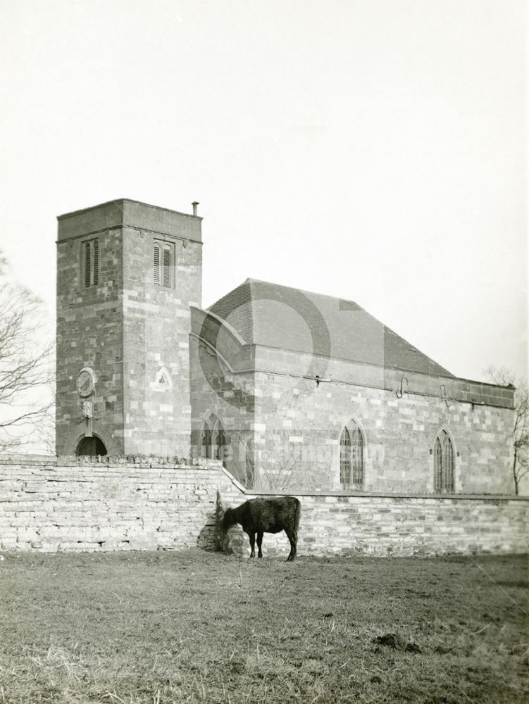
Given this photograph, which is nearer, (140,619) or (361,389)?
(140,619)

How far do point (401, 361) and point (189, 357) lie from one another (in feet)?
35.3

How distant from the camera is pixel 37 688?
10.5 m

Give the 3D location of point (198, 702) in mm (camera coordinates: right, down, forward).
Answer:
(-742, 3934, 10211)

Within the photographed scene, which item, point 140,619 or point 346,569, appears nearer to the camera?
point 140,619

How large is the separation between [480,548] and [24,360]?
49.0 feet

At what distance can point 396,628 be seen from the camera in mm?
12922

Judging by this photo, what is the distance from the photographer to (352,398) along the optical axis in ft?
110

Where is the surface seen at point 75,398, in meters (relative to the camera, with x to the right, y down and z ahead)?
(-6.35, 1.55, 30.55)

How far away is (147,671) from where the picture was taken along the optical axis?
10898 mm

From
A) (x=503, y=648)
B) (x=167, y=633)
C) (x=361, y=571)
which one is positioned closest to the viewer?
(x=503, y=648)

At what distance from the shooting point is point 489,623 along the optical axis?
36.8 ft

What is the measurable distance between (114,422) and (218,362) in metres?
4.03

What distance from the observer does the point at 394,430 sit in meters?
35.6

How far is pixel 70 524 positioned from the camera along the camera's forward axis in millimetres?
20828

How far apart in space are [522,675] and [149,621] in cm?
543

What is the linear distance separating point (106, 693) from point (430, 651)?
13.6 ft

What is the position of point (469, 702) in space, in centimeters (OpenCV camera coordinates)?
(229, 391, 1017)

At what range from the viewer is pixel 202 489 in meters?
23.4

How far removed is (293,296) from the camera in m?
36.6

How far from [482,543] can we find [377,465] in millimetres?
10983

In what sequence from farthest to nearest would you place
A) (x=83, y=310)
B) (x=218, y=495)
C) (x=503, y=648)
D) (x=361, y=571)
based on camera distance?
(x=83, y=310) → (x=218, y=495) → (x=361, y=571) → (x=503, y=648)

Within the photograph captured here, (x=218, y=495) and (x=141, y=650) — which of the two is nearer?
(x=141, y=650)
